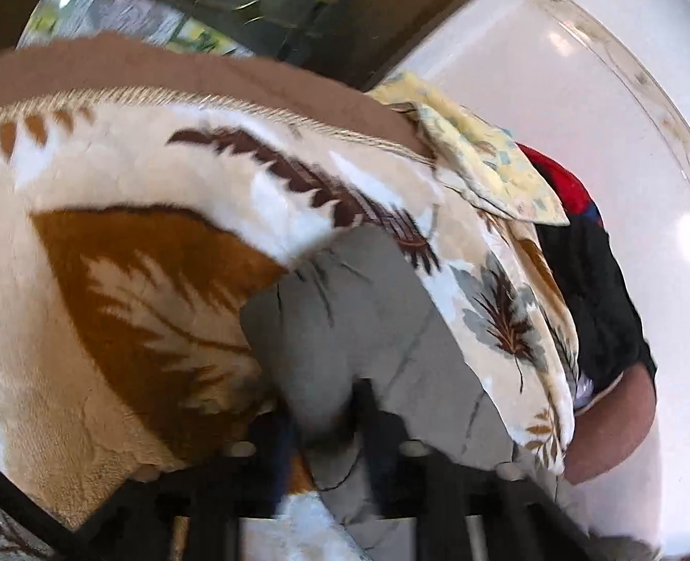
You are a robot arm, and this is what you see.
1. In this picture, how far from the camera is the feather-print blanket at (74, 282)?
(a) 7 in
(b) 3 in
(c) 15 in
(b) 3 in
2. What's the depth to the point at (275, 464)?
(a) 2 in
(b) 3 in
(b) 3 in
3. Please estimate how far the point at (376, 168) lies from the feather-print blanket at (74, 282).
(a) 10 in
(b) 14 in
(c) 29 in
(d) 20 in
(a) 10 in
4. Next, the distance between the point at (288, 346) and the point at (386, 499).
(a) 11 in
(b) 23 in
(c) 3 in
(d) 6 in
(c) 3 in
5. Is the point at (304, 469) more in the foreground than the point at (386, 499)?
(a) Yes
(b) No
(b) No
